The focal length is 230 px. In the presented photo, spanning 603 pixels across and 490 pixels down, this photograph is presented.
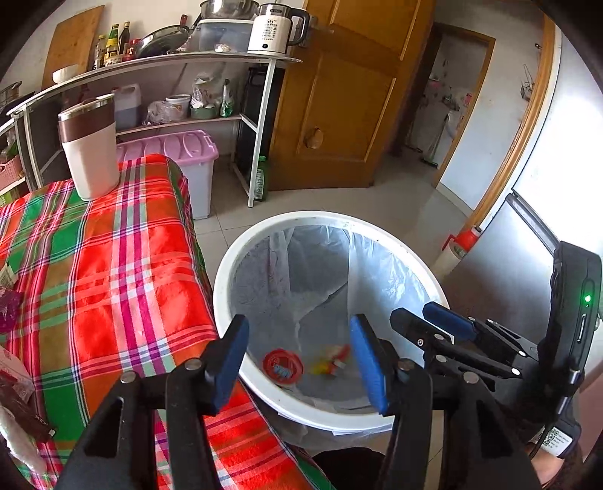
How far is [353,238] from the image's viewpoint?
0.29 m

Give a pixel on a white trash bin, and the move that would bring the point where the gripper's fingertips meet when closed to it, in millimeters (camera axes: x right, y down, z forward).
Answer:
(377,230), offset (100, -72, 151)

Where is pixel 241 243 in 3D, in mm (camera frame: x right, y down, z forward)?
(-54, -15, 216)

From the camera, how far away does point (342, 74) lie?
844mm

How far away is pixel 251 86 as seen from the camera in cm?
89.4

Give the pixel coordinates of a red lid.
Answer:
(283,366)

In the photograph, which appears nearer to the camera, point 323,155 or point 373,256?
point 373,256

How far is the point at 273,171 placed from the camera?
1136 mm

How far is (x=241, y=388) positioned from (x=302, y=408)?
0.04m

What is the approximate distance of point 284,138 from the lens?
40.27 inches

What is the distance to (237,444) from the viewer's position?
0.10m

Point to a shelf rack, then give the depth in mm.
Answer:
(260, 124), 806 mm

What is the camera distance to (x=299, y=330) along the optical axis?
1.129 ft

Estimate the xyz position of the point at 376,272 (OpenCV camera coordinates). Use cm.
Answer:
(10.4, 1.7, 29.6)

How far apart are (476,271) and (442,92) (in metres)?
3.09

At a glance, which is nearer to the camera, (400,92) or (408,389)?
(408,389)

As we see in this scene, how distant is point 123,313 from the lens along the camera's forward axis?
140 mm

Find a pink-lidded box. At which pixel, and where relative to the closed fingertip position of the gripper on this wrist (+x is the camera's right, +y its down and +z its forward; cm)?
(181, 147), offset (-46.7, -48.0, 63.3)

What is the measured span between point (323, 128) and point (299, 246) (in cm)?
102.1

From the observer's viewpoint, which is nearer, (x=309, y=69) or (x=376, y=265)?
(x=376, y=265)

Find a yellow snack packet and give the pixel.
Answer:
(332,359)

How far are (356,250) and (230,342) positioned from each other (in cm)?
23.8
